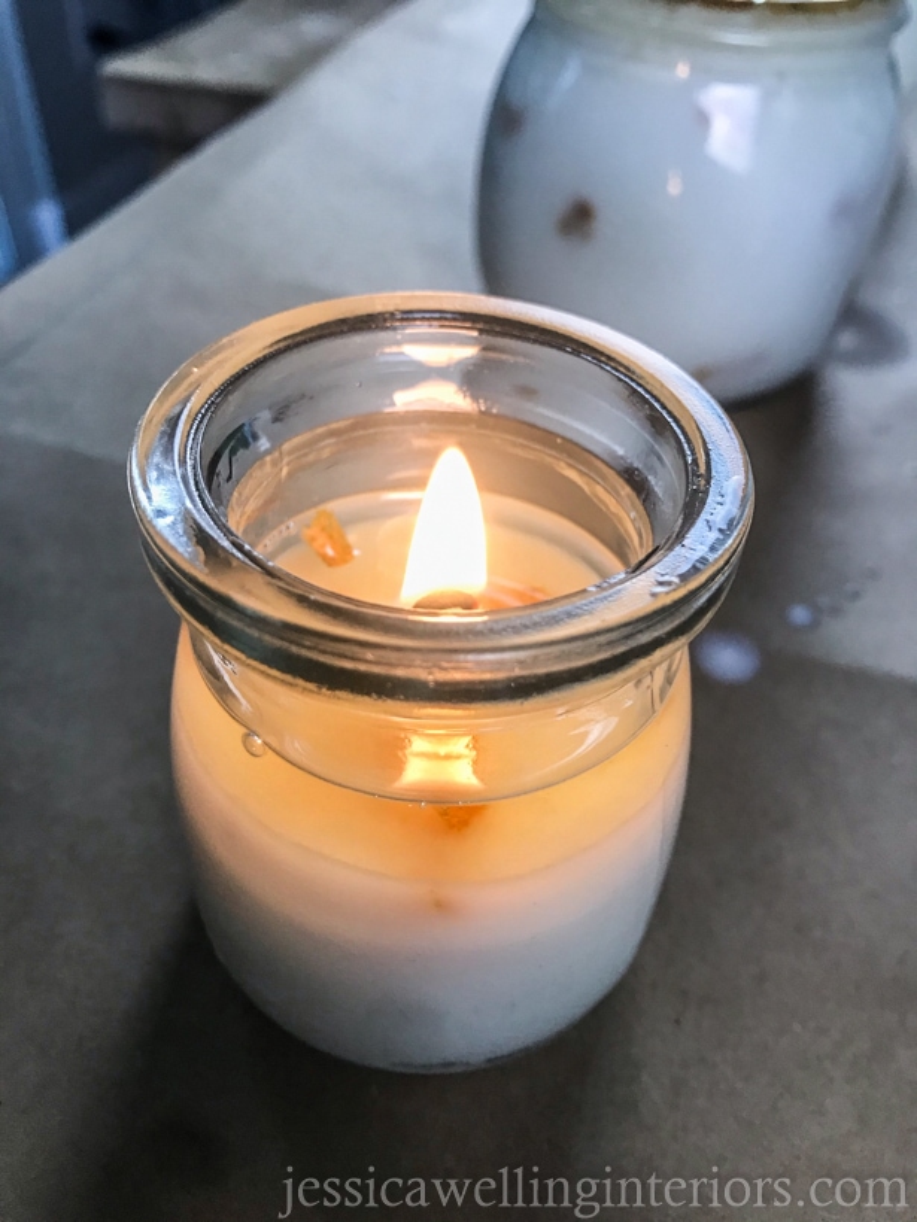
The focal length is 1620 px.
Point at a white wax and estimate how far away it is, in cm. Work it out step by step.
Pixel: (415, 869)
Edges: (307, 1039), (612, 556)
Apparent span = sqrt((612 - 307)^2 + (1039 - 556)^2) = 571 px
Real span: about 6.1 cm
Distance from the camera = focal length * real span / apparent span = 1620 * 6.1 / 571 = 17.3 cm
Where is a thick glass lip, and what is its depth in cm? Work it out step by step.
Pixel: (415, 634)
Edges: (137, 517), (741, 544)
Apparent span = sqrt((741 - 137)^2 + (544 - 517)^2) = 605 px
Real span: about 5.8 cm
Distance from the camera = focal length * real span / apparent span = 1620 * 5.8 / 605 = 15.5 cm
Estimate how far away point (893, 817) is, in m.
0.229
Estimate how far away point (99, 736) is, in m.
0.235
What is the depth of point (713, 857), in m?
0.222
